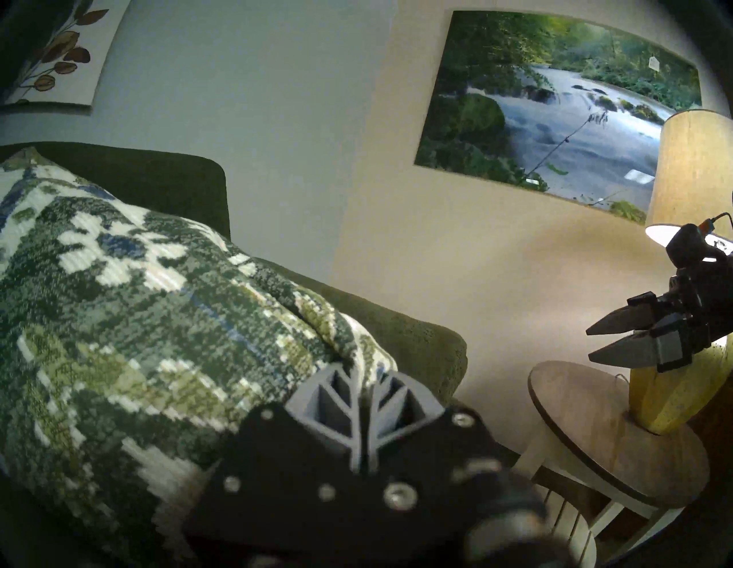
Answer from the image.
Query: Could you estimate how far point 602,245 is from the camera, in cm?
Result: The range from the camera to point 602,245 is 96.2 cm.
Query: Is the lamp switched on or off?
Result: Switched on
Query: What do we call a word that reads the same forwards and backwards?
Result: It is called a palindrome.
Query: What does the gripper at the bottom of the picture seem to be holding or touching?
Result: The edge of a patterned pillow
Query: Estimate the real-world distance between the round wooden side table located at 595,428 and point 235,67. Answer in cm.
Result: The 3D distance between the round wooden side table located at 595,428 and point 235,67 comes to 141.6 cm.
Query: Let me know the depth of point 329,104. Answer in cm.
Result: The image puts point 329,104 at a depth of 116.4 cm.
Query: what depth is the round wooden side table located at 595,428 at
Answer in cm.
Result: Looking through the camera, the round wooden side table located at 595,428 is about 51.3 cm away.
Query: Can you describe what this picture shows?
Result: A robot gripper is at a patterned pillow on a dark green sofa, with a second gripper near a lit lamp on a round side table and pictures on the wall.
